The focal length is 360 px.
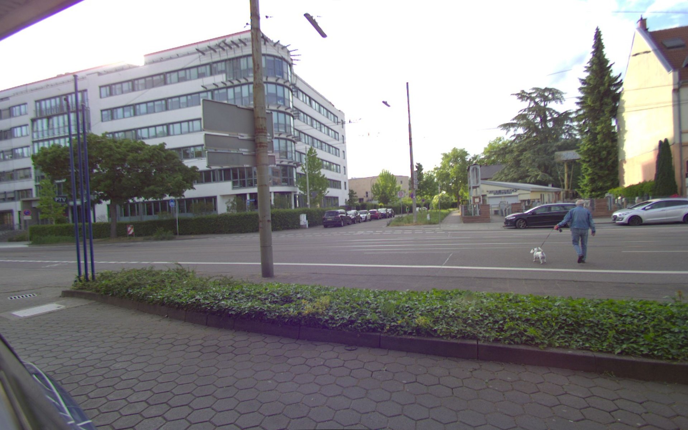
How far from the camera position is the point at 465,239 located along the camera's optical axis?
16.8m

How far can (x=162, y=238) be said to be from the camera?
30751 millimetres

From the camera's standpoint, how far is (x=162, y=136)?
148 feet

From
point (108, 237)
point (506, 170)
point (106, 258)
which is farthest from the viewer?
point (506, 170)

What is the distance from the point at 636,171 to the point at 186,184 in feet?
138

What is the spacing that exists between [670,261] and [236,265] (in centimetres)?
1277

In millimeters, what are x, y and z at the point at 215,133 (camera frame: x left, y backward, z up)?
(3014, -8774, 1926)

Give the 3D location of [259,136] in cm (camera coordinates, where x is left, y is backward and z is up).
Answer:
(205, -923, 195)

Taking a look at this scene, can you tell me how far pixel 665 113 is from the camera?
1083 inches

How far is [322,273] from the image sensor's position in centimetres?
1032

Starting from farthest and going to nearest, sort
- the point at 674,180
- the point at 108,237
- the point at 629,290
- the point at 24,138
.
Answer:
the point at 24,138, the point at 108,237, the point at 674,180, the point at 629,290

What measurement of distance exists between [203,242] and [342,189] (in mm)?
47311

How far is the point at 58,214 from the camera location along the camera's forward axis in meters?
42.4

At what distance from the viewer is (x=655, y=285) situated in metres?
6.60

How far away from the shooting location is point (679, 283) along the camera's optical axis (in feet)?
21.9

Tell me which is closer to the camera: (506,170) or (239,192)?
(239,192)

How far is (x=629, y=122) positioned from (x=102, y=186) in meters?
48.4

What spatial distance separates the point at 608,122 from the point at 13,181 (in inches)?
3120

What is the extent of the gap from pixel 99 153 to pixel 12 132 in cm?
3909

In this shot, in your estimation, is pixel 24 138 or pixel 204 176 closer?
pixel 204 176

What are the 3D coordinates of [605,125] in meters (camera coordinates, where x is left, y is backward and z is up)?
(-27.82, -37.26, 8.94)

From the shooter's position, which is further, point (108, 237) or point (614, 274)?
point (108, 237)

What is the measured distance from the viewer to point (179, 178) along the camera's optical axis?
30283 mm
